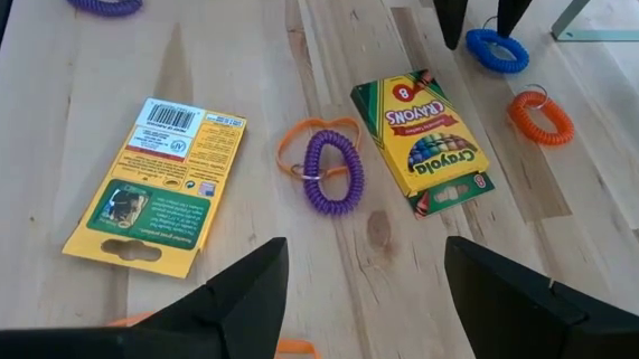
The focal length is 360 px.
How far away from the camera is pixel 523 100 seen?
0.982 ft

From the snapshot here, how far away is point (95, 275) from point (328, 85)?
0.674 ft

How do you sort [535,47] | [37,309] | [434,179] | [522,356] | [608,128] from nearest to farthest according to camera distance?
[522,356] → [37,309] → [434,179] → [608,128] → [535,47]

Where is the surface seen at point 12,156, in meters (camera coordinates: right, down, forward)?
(-0.195, -0.015, 0.241)

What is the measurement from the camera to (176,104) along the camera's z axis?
25.8 cm

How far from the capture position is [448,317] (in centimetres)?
21.9

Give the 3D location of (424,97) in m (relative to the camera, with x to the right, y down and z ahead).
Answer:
(0.084, -0.065, 0.285)

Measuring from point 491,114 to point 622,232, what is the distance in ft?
0.437

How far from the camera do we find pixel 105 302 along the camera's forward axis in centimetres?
20.6

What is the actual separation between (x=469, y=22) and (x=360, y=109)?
16.6cm

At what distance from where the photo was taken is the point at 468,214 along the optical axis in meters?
0.253

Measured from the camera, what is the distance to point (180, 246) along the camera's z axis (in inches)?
8.40

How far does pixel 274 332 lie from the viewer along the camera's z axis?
89 millimetres

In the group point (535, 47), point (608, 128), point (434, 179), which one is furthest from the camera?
point (535, 47)

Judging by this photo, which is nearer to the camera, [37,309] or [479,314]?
[479,314]

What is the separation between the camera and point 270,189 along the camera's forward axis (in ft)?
0.811

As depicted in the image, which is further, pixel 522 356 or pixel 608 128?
pixel 608 128

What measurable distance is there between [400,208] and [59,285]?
0.209 metres

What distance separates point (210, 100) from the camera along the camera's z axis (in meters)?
0.276

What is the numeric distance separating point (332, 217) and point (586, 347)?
193mm

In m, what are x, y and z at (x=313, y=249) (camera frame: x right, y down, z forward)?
(-0.003, 0.045, 0.231)

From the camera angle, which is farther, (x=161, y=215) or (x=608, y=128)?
(x=608, y=128)

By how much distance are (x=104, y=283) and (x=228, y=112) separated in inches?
5.39
